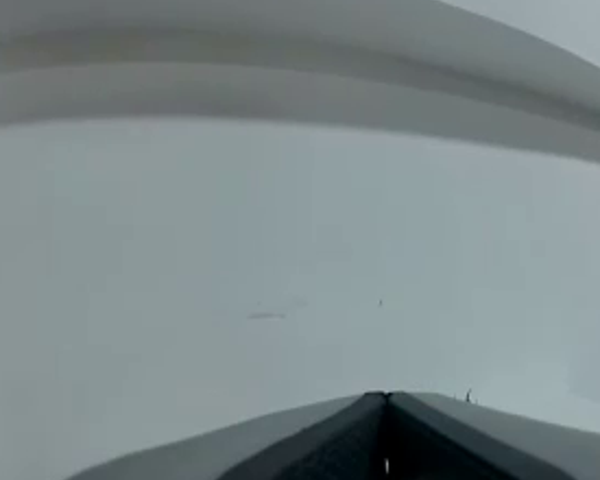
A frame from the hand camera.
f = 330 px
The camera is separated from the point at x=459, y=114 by 0.56 m.
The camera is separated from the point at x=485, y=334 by 0.53 m.
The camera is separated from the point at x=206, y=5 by 0.43 m.
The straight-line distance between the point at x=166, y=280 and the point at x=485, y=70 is 0.69 m.
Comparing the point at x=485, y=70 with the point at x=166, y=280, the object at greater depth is the point at x=485, y=70.
